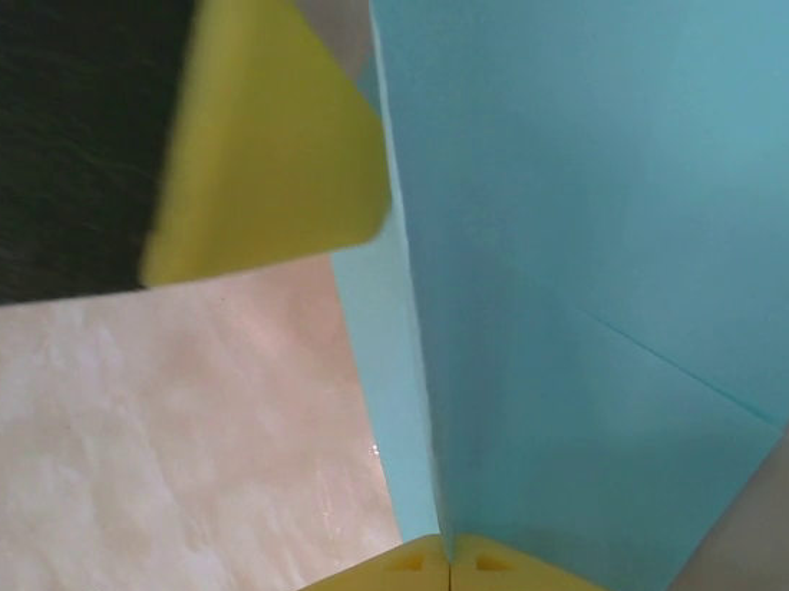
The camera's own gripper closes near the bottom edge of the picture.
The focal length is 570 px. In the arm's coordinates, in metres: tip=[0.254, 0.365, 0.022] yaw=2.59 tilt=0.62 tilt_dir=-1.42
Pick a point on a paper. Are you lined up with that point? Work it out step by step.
Paper: pixel (636, 214)
Spot straight below the gripper: (477, 544)
Gap right in the image ≈ 0.028 m
Gap up in the image ≈ 0.057 m
Image right, in the arm's axes = (cos(yaw), sin(yaw)) = (cos(2.59), sin(2.59)) = (-0.852, 0.524)
Image up, in the arm's axes = (-sin(yaw), cos(yaw)) = (-0.524, -0.852)
Move = gap right × image right + gap up × image up = 0.028 × (-0.852, 0.524) + 0.057 × (-0.524, -0.852) = (-0.054, -0.034) m
New position = tip + move = (0.254, 0.365) + (-0.054, -0.034) = (0.200, 0.331) m
Length of the move = √((-0.054)² + (-0.034)²) = 0.064 m
Lined up (within 0.02 m)? 0.064 ≥ 0.02, so no
